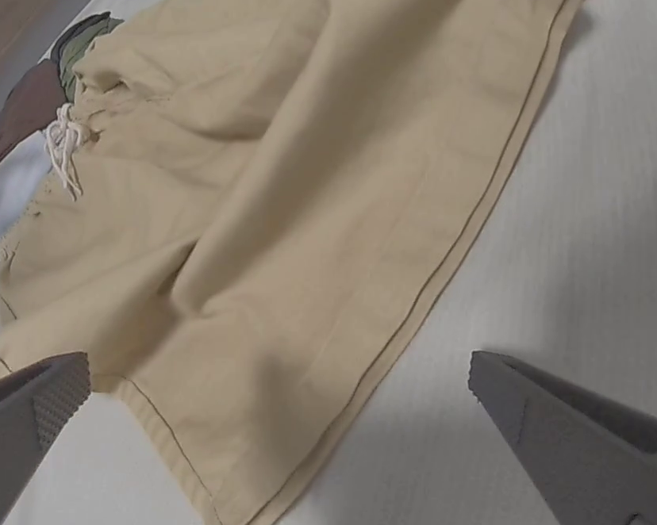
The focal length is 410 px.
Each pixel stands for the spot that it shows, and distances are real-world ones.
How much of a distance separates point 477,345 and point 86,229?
0.266 m

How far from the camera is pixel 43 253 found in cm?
28.5

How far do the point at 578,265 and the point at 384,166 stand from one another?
0.233 feet

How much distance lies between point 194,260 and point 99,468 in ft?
0.384

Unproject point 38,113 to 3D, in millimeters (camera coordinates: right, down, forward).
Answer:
(-372, -174, 423)

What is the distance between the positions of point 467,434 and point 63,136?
0.405 m

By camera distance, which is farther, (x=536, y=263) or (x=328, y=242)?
(x=328, y=242)

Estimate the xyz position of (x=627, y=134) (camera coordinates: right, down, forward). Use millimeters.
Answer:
(91, -33, 106)

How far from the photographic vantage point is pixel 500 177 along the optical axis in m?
0.126

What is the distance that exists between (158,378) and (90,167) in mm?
217

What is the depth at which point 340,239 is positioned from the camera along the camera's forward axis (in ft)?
0.484

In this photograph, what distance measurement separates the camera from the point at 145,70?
0.238 m

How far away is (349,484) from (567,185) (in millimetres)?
107

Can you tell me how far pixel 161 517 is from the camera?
5.81 inches

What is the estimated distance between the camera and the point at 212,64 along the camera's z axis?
197 mm

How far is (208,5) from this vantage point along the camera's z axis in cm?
28.9

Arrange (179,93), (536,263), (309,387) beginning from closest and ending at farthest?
(536,263) → (309,387) → (179,93)

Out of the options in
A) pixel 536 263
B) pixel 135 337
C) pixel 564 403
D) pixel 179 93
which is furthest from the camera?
pixel 179 93

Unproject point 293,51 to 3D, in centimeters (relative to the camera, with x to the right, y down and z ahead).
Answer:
(-1.4, -9.2, 16.4)

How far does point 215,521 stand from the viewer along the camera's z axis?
134 millimetres

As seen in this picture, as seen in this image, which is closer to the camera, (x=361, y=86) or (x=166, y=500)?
(x=361, y=86)

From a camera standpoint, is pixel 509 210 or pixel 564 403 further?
pixel 509 210

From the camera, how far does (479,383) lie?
103mm
